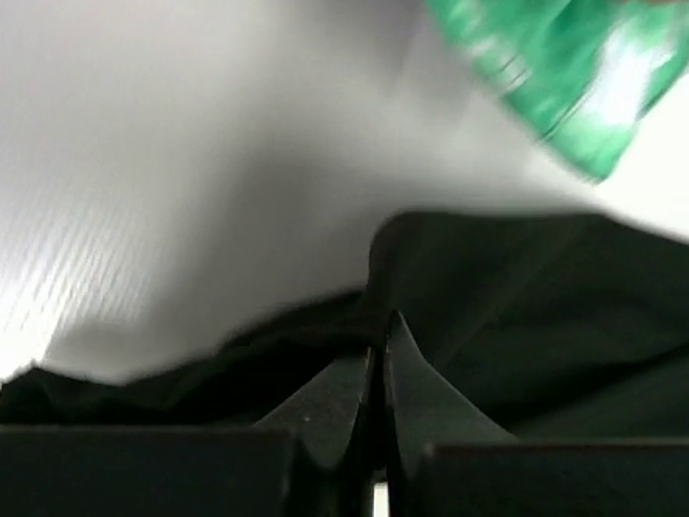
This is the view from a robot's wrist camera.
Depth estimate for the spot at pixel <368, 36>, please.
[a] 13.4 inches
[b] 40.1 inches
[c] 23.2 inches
a
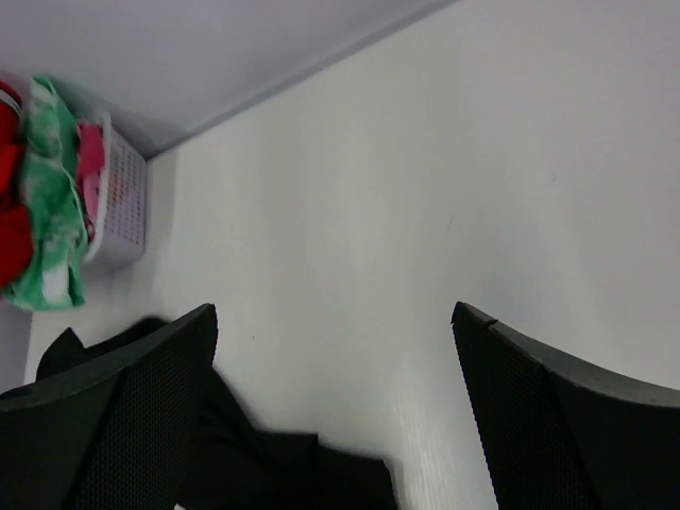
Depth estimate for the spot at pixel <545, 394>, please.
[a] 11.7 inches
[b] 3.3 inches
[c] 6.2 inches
b
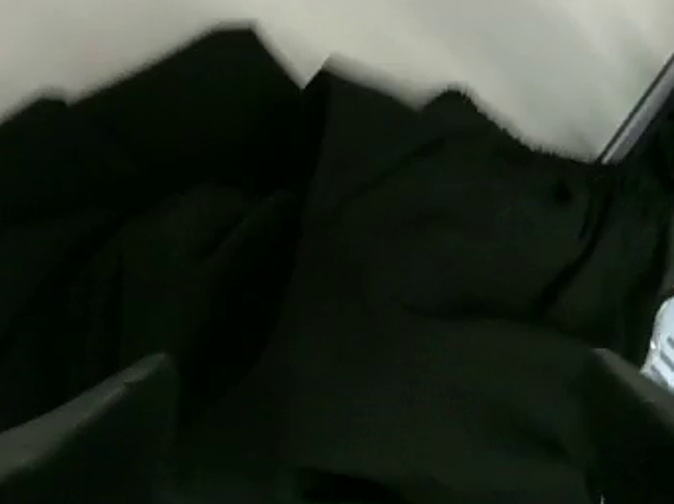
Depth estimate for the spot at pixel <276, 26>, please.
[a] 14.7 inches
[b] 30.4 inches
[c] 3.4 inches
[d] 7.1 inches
a
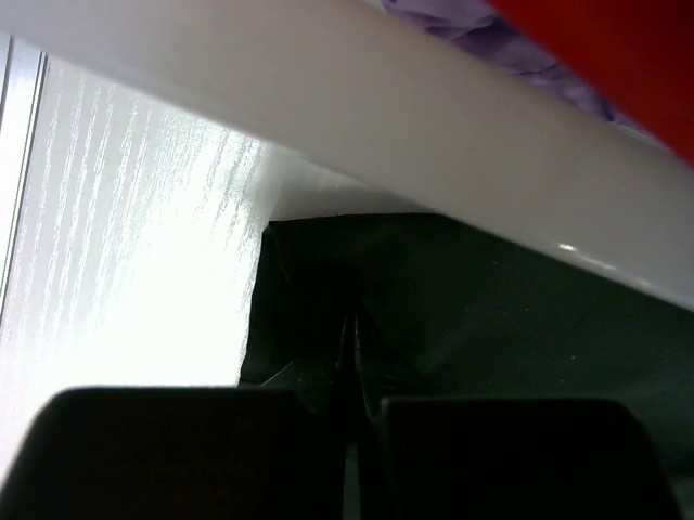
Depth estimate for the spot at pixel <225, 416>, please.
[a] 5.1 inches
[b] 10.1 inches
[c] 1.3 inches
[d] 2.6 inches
c
